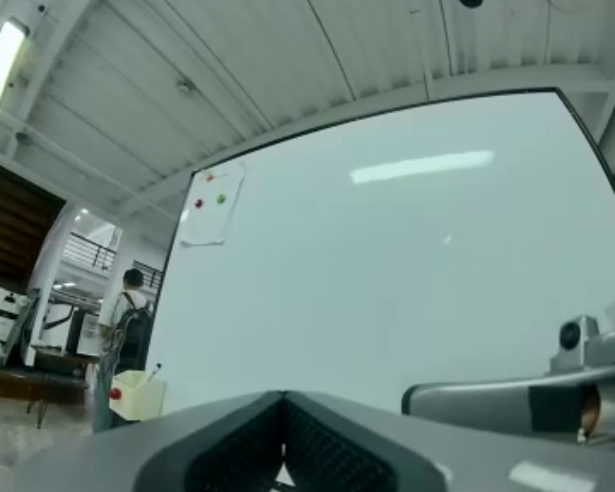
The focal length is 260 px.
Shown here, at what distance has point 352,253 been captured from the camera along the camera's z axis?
497 mm

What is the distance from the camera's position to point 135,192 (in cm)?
273.4

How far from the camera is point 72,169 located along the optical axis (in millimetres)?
2398

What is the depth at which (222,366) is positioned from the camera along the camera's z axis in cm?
51.2

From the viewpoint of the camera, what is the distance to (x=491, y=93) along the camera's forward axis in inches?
20.47

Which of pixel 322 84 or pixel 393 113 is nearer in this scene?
pixel 393 113

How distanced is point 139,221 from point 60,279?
1.95 m

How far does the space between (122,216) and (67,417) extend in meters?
2.74

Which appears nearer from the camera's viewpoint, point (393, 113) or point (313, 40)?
point (393, 113)

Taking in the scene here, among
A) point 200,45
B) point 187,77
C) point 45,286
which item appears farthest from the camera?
point 45,286

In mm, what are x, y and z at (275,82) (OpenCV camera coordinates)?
(-207, -1163, 1676)

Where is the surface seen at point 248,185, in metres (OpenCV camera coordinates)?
(-0.166, -0.175, 0.717)

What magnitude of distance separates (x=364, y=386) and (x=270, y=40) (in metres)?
1.85

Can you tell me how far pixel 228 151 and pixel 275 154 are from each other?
70.45 inches

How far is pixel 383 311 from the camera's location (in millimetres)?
427

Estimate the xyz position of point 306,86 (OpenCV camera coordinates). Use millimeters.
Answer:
(8, -1141, 1704)

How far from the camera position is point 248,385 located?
46.7 centimetres

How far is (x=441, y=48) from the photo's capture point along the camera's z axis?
1.35m

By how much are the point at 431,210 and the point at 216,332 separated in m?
0.53

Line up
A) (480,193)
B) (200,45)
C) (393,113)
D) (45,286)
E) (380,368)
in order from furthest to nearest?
(45,286), (200,45), (393,113), (480,193), (380,368)

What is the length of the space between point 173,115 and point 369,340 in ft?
7.58

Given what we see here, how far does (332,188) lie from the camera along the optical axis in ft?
1.92
